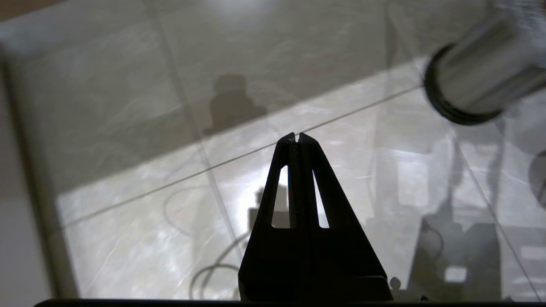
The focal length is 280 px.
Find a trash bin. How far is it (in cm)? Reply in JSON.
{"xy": [486, 69], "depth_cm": 55.6}
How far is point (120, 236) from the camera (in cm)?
65.2
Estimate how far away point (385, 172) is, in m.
0.681
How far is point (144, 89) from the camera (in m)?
0.721
